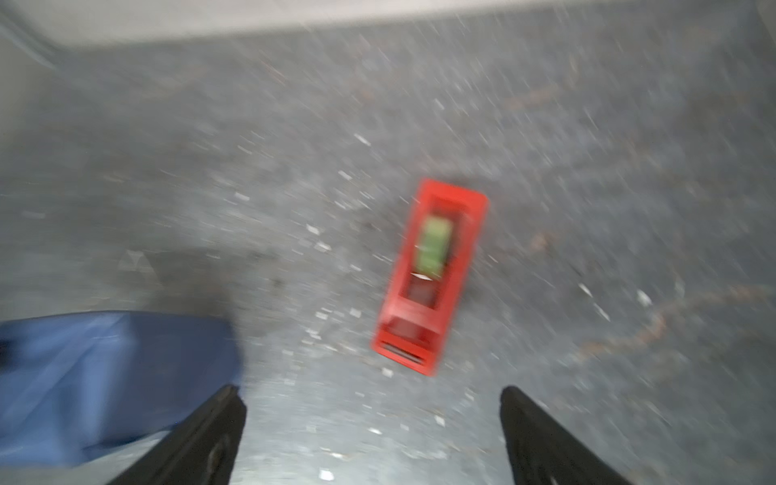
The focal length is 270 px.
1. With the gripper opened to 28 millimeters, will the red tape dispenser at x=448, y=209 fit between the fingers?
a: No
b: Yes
a: No
